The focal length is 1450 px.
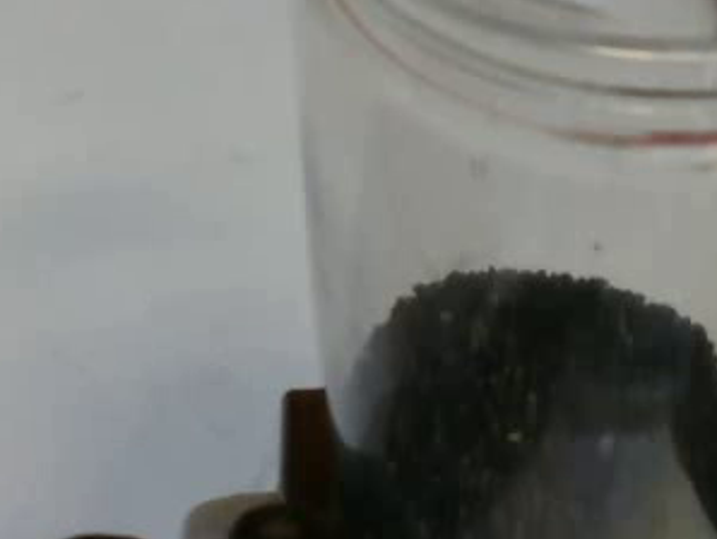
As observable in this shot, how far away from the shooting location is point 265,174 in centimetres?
34.8

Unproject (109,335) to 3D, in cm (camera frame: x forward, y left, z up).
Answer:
(31.3, 5.4, -1.4)

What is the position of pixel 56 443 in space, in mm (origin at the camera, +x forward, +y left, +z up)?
(294, 61, -36)

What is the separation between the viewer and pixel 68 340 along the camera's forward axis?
1.025 ft

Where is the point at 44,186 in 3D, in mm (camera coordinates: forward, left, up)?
(344, 75, 20)

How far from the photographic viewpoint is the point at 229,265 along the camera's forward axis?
32.8 centimetres

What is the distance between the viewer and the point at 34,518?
0.282 m

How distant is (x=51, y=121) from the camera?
1.178 ft

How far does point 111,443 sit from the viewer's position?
0.967ft

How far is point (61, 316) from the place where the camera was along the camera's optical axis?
1.038 ft

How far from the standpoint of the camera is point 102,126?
0.359 m

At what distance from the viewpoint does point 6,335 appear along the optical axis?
1.025 ft
